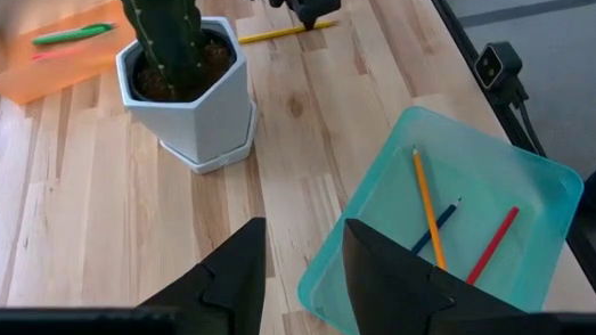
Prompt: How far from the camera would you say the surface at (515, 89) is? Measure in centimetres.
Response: Approximately 47.1 cm

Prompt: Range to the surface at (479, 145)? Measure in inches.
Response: Approximately 16.6 in

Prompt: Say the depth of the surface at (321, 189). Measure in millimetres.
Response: Approximately 456 mm

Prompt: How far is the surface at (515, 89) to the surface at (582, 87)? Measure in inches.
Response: Approximately 57.4 in

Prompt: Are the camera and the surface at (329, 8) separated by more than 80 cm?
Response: No

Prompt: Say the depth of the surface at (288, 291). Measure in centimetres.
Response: Approximately 39.9 cm

